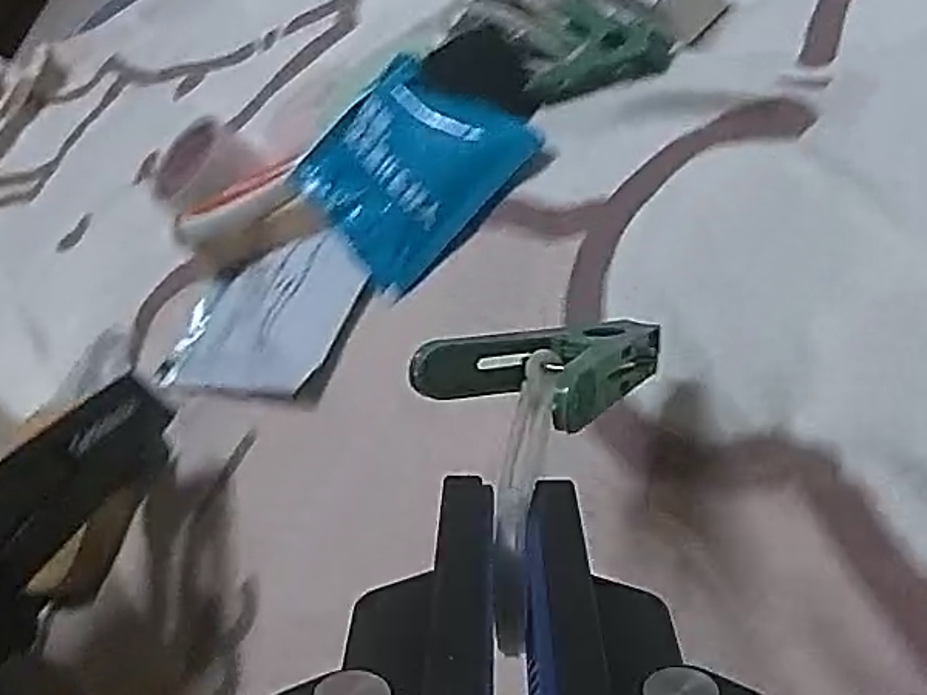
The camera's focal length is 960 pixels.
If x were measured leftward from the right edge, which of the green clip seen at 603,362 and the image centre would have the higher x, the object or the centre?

the centre

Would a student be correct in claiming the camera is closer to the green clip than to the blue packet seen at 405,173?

yes

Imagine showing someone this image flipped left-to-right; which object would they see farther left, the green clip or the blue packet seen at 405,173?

the green clip

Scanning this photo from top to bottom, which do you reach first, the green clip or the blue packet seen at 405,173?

the blue packet

